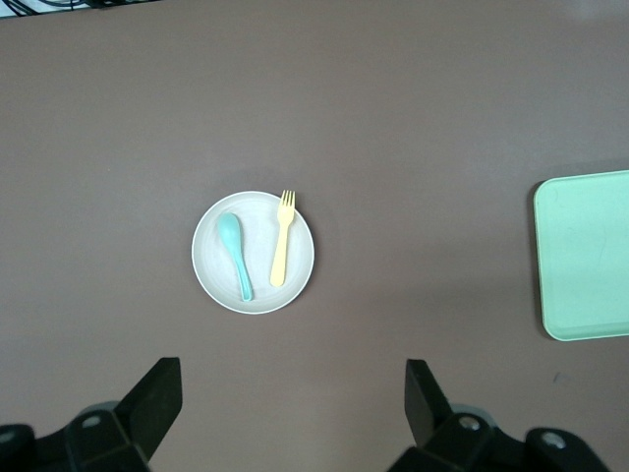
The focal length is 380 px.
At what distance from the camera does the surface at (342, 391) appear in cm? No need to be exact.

64 cm

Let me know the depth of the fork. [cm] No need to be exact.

61 cm

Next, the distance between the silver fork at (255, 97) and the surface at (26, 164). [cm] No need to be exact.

I can't spot any silver fork.

